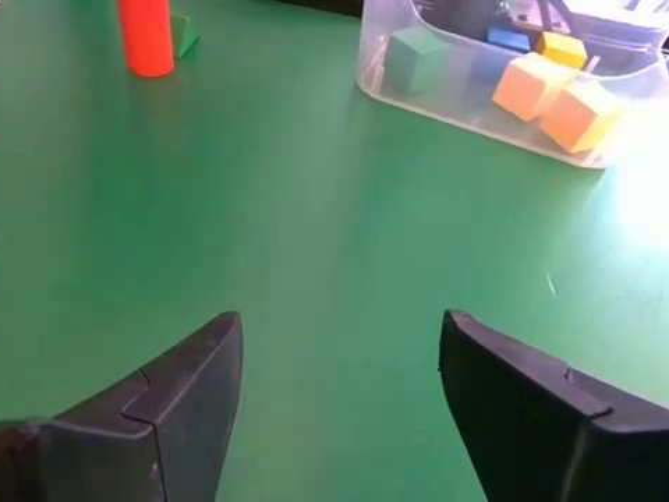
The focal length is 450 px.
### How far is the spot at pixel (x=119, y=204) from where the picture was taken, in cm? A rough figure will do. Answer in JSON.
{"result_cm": 21}

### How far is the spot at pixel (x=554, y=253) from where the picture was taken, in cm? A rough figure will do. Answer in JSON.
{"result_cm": 24}

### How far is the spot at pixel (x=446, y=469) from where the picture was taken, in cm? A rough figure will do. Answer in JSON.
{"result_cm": 16}

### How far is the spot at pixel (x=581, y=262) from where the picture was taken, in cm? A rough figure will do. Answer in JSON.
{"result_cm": 24}

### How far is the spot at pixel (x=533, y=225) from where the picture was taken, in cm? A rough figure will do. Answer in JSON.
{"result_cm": 25}

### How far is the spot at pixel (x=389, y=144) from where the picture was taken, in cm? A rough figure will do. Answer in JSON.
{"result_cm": 28}

